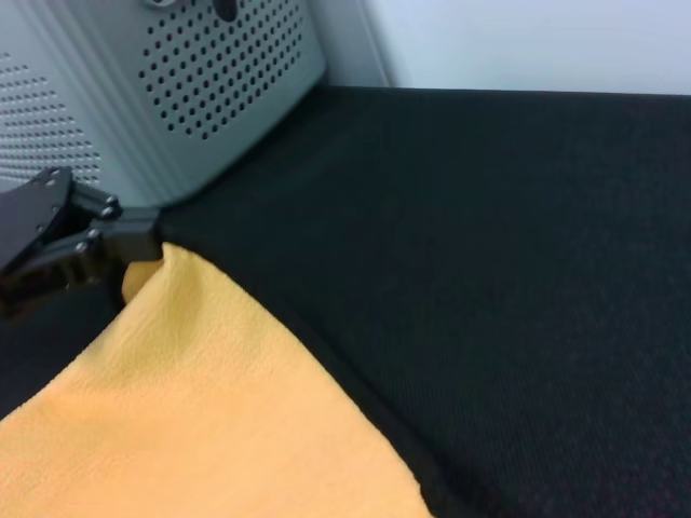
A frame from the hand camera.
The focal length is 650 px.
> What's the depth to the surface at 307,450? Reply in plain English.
The surface at 307,450 sits 26.0 cm from the camera.
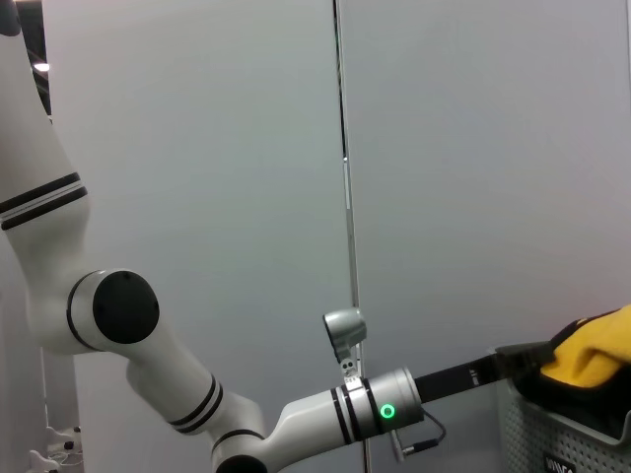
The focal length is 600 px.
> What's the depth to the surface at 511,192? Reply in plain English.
The surface at 511,192 sits 80.9 cm from the camera.
